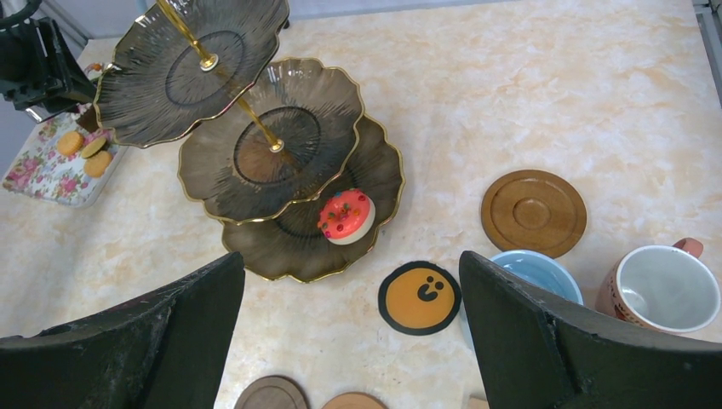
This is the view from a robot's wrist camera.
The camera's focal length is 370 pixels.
Input: How far does the hand have to reach forward to get level with the smooth light blue mug at (535, 267) (millimetres)? A rough figure will do.
Output: 91
Input: How far off is the turned light-wood coaster at (532, 204) from the hand's fingertips (millimetres)? A rough figure will do.
Output: 338
Input: How far do I need to slide sideways to line up with the smooth light blue mug at (535, 267) (millimetres)? A rough figure will do. Count left as positive.
Output: -162
